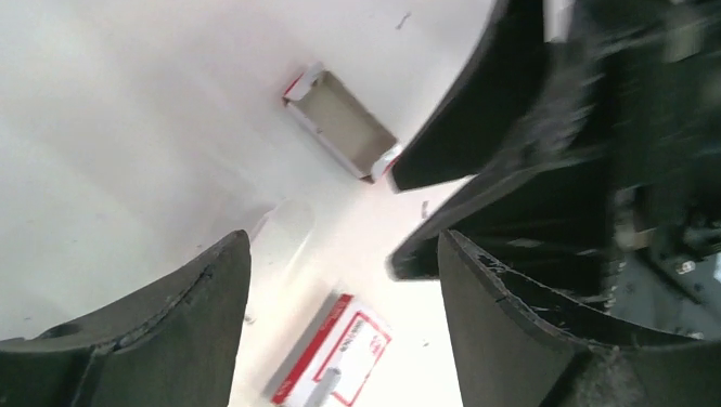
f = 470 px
Q: Estimate the camera's range to the spot at pixel (101, 163).
A: ~24.1 centimeters
Q: Would you say the spot at pixel (241, 52) is behind the spot at pixel (123, 365), depth-wise, from the camera's view? Yes or no?
A: Yes
Q: Let me know the depth of the spot at pixel (158, 117).
A: ~25.9 centimeters
